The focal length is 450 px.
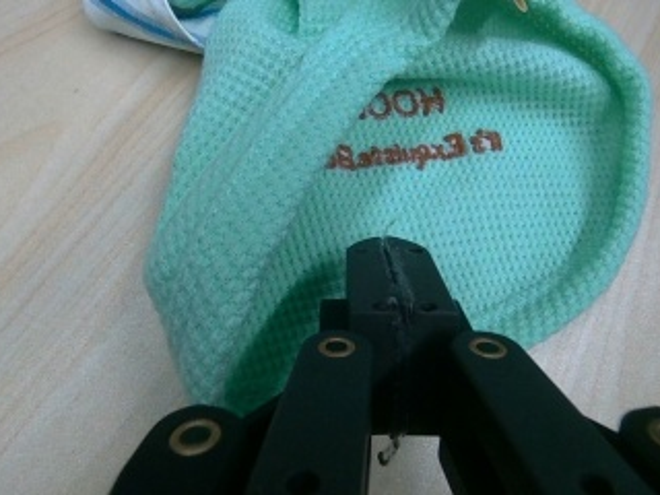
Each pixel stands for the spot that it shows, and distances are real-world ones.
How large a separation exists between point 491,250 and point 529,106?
49 millimetres

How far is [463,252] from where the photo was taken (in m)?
0.117

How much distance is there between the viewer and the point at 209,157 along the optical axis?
3.89 inches

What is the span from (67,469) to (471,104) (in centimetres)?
13.8

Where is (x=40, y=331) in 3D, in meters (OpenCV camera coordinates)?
(-0.068, 0.020, 0.107)

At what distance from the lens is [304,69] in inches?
3.99

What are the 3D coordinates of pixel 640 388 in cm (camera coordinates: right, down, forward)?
(8.0, 3.7, 11.2)

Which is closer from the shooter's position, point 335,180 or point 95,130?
point 335,180

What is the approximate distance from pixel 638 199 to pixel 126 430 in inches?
5.82

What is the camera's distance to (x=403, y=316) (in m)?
0.077

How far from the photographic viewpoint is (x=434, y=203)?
12.2 cm

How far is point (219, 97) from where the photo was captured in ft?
0.332

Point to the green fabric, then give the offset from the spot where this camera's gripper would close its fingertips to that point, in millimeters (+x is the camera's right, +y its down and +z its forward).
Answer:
(483, 207), offset (29, -19, 9)

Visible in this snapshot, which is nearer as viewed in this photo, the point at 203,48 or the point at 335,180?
the point at 335,180

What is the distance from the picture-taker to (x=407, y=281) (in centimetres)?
8.4

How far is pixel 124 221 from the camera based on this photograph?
0.117 meters

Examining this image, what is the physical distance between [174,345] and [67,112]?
77 mm
